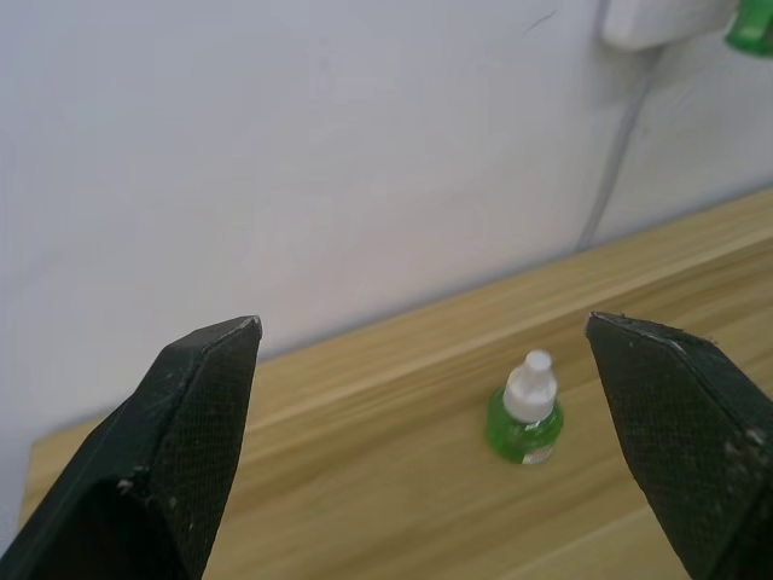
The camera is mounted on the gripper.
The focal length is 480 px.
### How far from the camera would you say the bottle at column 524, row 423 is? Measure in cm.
The bottle at column 524, row 423 sits 28.2 centimetres from the camera.

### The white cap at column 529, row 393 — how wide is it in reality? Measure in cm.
The real width of the white cap at column 529, row 393 is roughly 2.7 centimetres.

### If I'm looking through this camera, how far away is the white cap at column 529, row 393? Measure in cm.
Measured from the camera, the white cap at column 529, row 393 is 27.0 centimetres away.

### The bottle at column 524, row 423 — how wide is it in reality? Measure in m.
Edge to edge, the bottle at column 524, row 423 spans 0.044 metres.

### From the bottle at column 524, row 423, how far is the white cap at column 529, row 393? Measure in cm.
A string stretched from the bottle at column 524, row 423 to the white cap at column 529, row 393 would measure 2.4 centimetres.

